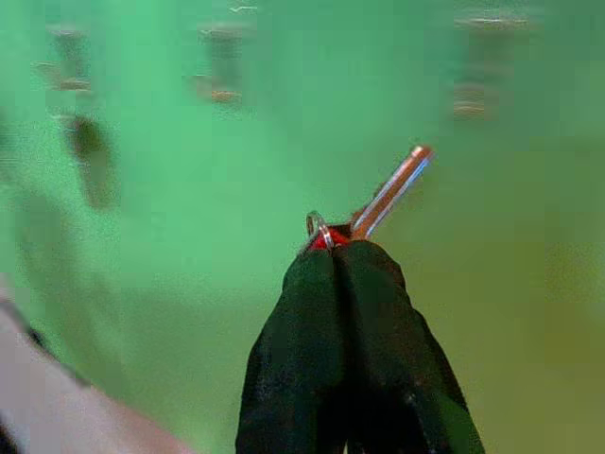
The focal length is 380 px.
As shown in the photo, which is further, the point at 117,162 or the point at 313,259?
the point at 117,162

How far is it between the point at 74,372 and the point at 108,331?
0.135 m

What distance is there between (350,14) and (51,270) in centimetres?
28.6

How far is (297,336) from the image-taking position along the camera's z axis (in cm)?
6.3

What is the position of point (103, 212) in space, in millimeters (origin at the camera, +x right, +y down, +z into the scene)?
(-110, -5, 211)

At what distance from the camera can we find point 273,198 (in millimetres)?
143

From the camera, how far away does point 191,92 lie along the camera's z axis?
0.142m

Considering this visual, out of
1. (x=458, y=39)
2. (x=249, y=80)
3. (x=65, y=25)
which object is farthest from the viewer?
(x=65, y=25)

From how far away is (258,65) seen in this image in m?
0.123

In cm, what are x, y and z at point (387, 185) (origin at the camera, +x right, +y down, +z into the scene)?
(2.3, -1.0, 10.3)

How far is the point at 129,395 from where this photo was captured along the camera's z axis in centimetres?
31.6

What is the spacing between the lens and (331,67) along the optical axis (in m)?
0.111

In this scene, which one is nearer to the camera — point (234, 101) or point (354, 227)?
point (354, 227)

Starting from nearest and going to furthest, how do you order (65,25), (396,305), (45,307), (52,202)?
(396,305)
(65,25)
(52,202)
(45,307)

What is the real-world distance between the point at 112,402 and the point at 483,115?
0.387m

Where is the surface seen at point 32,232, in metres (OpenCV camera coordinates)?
(-0.194, 0.007, 0.274)

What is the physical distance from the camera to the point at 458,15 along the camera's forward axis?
88 millimetres

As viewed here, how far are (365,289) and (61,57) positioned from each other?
177 millimetres

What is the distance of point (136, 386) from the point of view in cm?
29.7

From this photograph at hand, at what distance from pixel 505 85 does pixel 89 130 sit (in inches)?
7.03

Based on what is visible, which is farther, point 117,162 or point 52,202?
point 52,202

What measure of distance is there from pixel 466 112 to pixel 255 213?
8.6 centimetres

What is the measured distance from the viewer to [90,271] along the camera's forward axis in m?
0.253
